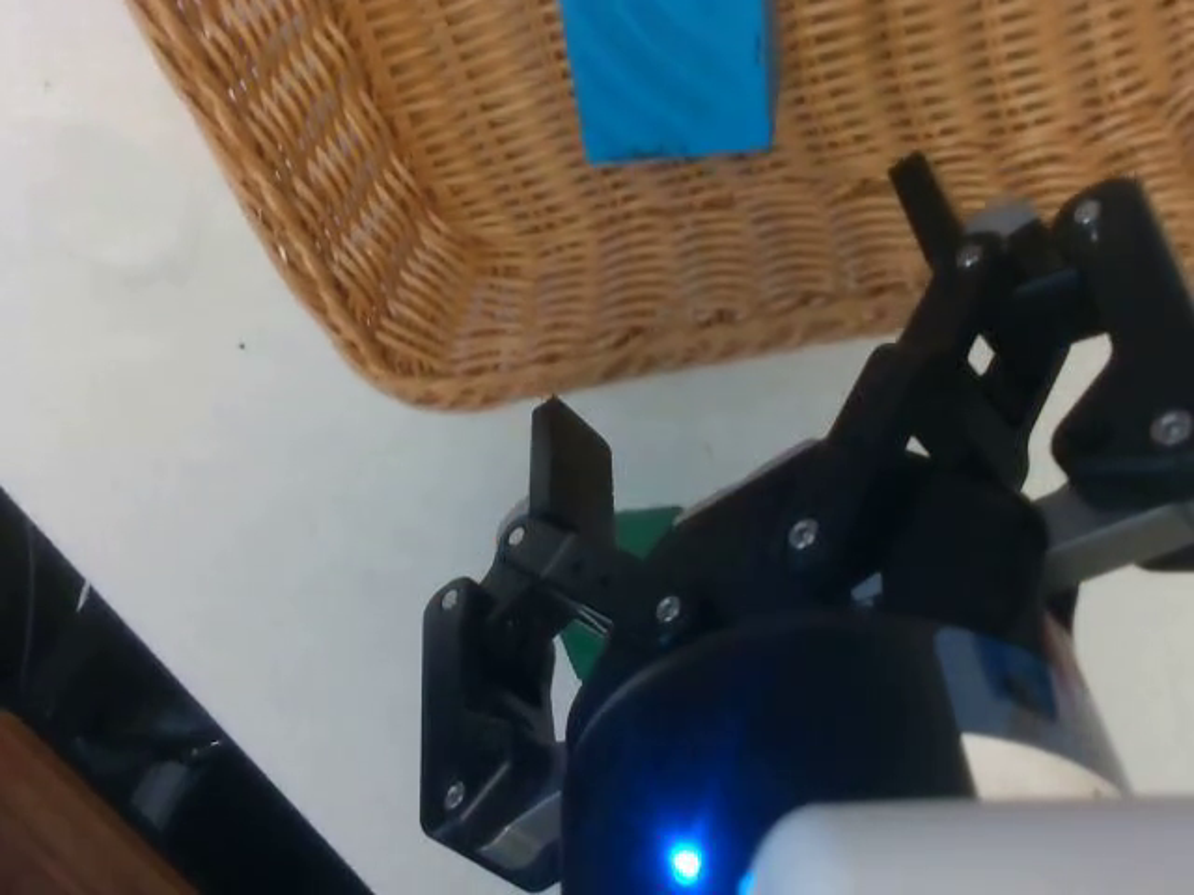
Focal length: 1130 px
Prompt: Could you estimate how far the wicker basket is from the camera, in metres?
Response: Approx. 0.38 metres

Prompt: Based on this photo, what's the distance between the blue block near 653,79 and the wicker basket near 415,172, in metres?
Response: Approx. 0.12 metres

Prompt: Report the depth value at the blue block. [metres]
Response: Approx. 0.29 metres

